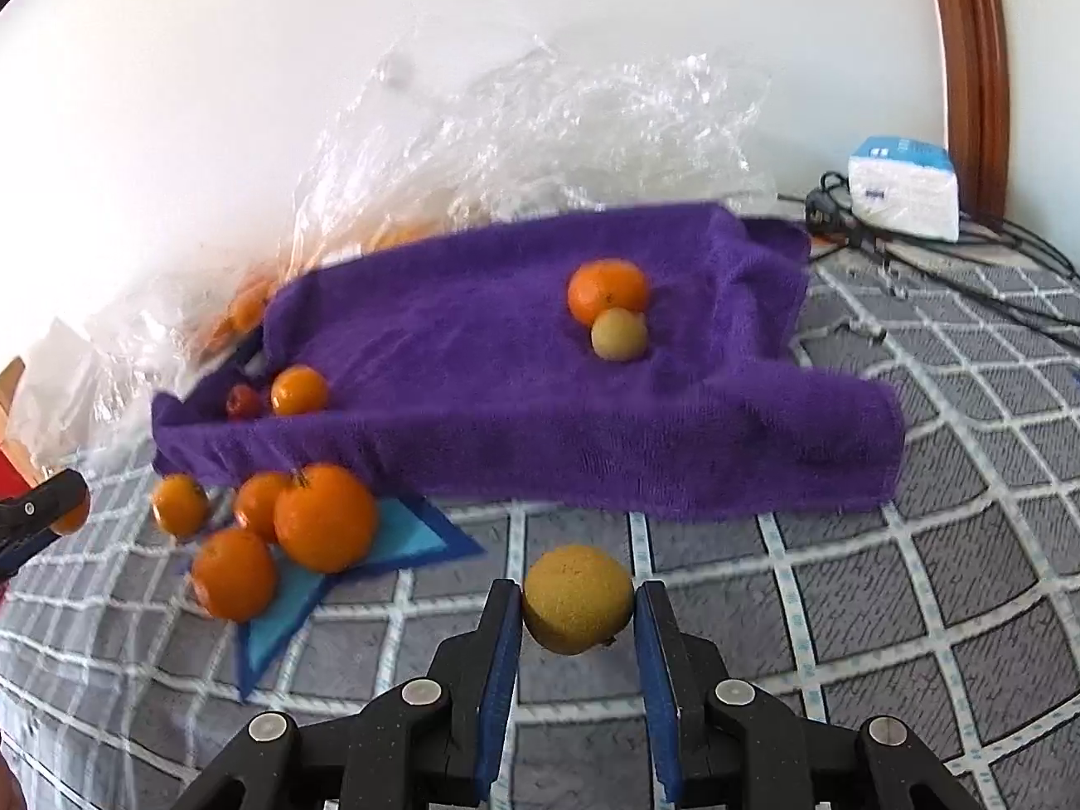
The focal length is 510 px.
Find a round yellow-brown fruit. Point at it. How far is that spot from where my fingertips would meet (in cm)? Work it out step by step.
Where the fingertips would meet: at (582, 606), depth ~ 12.9 cm
Round yellow-brown fruit: at (578, 598), depth ~ 11.2 cm
Forward = object depth - fingertip depth = 11.2 - 12.9 = -1.7 cm
Right of the fingertips ~ -0.1 cm
Down from the fingertips ~ -0.7 cm
Distance = sqrt(forward**2 + right**2 + down**2) = sqrt((-1.7)**2 + (-0.1)**2 + (-0.7)**2) = 1.8 cm
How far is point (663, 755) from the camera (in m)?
0.070
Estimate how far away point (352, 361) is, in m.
0.294
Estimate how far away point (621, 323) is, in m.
0.220
